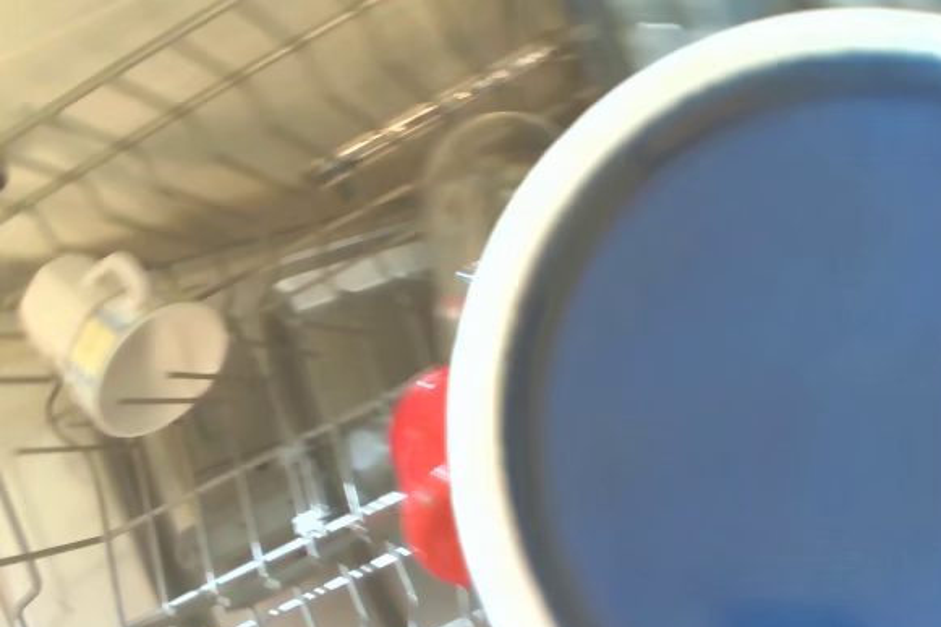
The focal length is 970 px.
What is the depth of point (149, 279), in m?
0.498
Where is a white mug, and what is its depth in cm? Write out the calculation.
Position in the image: (135, 355)
Edge pixels: (62, 258), (189, 407)
Span in the image = sqrt((189 - 62)**2 + (407 - 258)**2) = 196 px
Physical span ~ 10.1 cm
Depth = focal length * physical span / span in the image = 970 * 10.1 / 196 = 50.0 cm
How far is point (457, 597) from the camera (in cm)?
55.2
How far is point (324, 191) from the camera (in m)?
0.547
